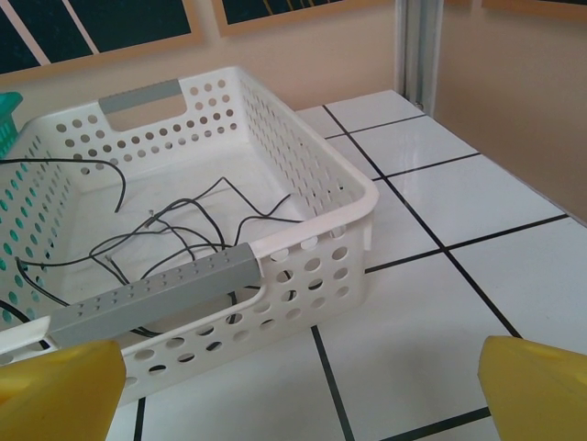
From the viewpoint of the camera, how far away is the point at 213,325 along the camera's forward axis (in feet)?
0.56

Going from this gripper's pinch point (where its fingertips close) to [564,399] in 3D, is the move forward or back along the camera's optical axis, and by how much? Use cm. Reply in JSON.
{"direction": "back", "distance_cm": 2.8}

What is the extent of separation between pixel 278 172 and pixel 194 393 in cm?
19.9

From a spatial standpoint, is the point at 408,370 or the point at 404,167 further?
the point at 404,167

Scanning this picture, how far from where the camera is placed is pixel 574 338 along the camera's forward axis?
0.18m

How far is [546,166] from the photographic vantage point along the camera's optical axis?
0.33 m

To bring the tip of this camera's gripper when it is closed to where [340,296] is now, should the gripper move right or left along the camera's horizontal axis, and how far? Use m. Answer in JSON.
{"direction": "right", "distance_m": 0.024}

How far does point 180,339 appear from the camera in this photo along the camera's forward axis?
0.17 m

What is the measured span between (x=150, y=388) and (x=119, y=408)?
0.82 inches

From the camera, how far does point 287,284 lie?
173mm

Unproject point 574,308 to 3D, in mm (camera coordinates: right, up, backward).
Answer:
(154, -46, -196)

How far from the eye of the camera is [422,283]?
8.84 inches

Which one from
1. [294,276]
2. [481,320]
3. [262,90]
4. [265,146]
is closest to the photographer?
[294,276]

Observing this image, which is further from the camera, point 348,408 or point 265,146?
point 265,146

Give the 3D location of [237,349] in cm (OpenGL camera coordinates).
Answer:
(-3.0, -6.7, -19.5)

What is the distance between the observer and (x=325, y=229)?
0.15m

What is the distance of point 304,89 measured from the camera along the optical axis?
0.48 metres

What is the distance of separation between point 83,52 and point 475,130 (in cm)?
44.9

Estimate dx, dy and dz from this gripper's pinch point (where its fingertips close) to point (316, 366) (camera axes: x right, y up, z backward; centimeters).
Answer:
(1.1, -4.1, -10.0)

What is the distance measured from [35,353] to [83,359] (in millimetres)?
78

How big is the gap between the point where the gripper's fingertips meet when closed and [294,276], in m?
0.08

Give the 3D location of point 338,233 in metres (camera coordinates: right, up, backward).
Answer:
(0.021, -0.004, -0.167)

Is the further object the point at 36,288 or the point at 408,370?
the point at 36,288

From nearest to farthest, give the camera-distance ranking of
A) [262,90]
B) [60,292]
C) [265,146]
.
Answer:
[60,292] → [262,90] → [265,146]

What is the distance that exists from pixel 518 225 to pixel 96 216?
351mm

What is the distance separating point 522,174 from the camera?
1.172 ft

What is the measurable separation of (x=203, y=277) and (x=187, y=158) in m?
0.28
